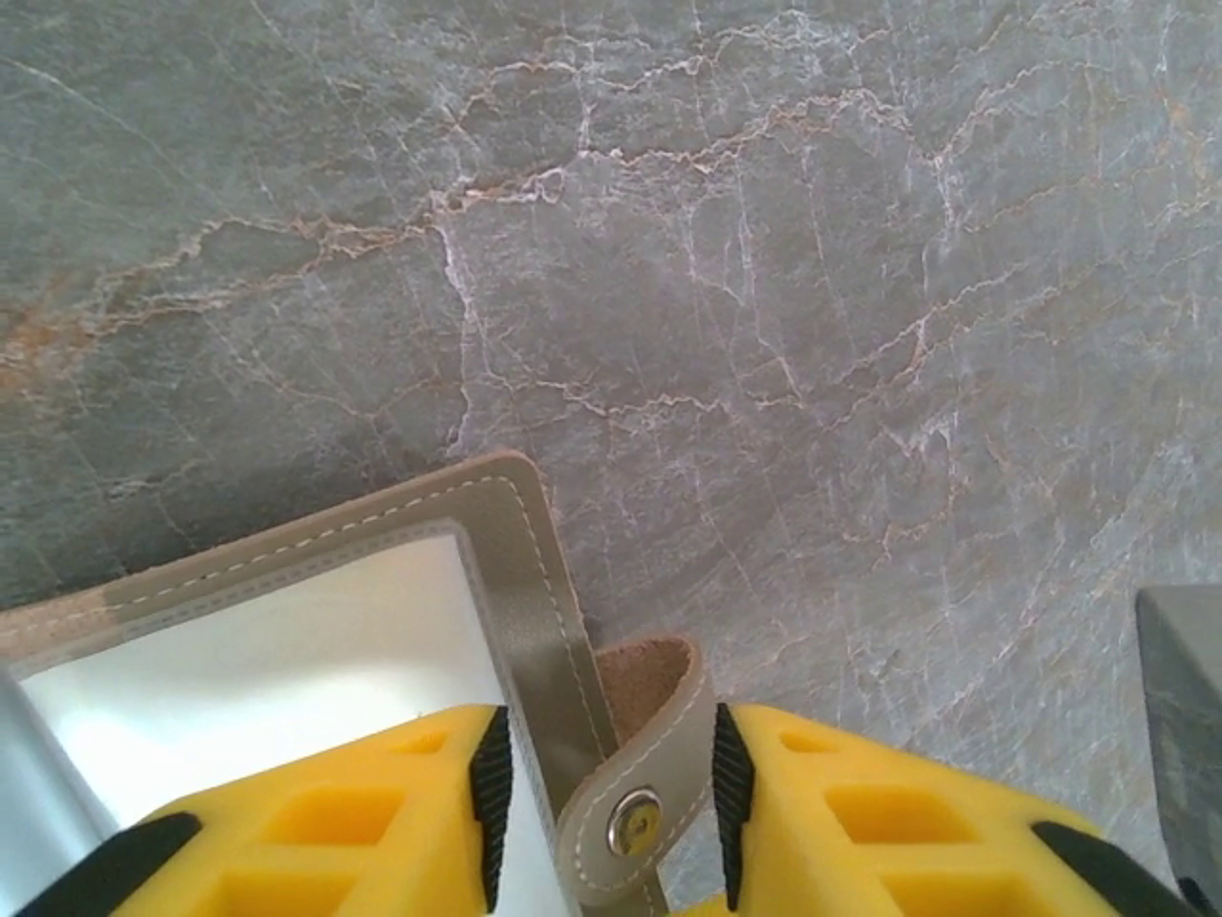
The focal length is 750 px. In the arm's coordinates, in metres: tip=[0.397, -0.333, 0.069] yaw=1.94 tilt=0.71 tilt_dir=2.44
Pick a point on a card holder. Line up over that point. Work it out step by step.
Card holder: at (319, 587)
Spot straight below the gripper: (439, 625)
Error right in the image ≈ -0.020 m
Error up in the image ≈ 0.011 m
Image right, in the arm's axes = (cos(yaw), sin(yaw)) = (cos(1.94), sin(1.94)) = (-0.361, 0.933)
Image up, in the arm's axes = (-sin(yaw), cos(yaw)) = (-0.933, -0.361)
Move = error right × image right + error up × image up = -0.020 × (-0.361, 0.933) + 0.011 × (-0.933, -0.361) = (-0.003, -0.023) m
New position = tip + move = (0.397, -0.333) + (-0.003, -0.023) = (0.394, -0.356) m
Length of the move = √((-0.003)² + (-0.023)²) = 0.023 m
Lined up already (within 0.02 m)? 0.023 ≥ 0.02, so no
